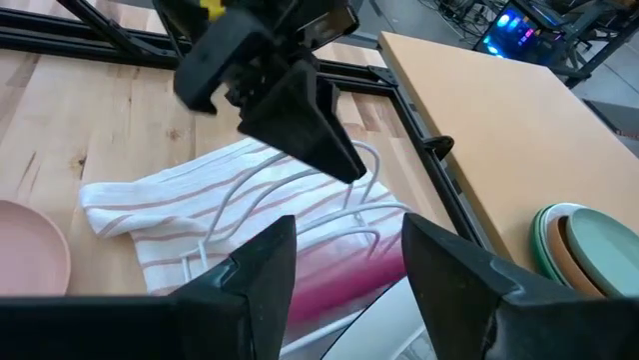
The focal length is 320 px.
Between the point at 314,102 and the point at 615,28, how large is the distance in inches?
139.91

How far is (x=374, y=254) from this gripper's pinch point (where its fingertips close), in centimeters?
33.2

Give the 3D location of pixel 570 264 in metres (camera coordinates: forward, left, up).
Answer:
(0.470, -0.369, -0.125)

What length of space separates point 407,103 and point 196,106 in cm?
60.9

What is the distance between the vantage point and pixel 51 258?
12.61 inches

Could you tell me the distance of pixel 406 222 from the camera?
100 mm

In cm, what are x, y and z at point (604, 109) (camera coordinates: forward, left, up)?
(296.6, -264.2, 64.4)

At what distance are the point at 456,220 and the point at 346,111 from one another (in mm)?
284

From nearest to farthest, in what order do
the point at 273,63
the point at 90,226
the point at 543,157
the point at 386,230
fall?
the point at 273,63 → the point at 90,226 → the point at 386,230 → the point at 543,157

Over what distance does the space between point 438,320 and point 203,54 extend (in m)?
0.15

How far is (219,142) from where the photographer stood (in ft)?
1.61

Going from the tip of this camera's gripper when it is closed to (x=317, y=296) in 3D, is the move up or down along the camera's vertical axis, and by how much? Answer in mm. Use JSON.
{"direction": "down", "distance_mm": 118}

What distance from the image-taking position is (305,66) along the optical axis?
0.636 feet

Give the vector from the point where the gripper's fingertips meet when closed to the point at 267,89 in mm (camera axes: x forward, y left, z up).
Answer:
(85, 42, 72)

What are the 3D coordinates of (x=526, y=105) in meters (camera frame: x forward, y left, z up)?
(0.916, -0.592, 0.210)

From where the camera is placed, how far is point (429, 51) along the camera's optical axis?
943 mm

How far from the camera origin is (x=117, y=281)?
33.6 centimetres

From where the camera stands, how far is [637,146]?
2.67 metres

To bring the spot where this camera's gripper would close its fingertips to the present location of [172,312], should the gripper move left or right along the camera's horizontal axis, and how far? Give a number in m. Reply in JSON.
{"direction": "left", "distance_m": 0.026}

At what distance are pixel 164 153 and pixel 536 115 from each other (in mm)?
944

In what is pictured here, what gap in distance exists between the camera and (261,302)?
2.58 inches

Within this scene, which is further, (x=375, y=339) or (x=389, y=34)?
(x=389, y=34)

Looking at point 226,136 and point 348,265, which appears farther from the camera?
point 226,136

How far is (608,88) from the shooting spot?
10.889 feet

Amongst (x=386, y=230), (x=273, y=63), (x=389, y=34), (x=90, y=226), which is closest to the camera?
(x=273, y=63)

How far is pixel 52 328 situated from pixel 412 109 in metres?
0.78

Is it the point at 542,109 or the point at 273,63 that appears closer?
the point at 273,63
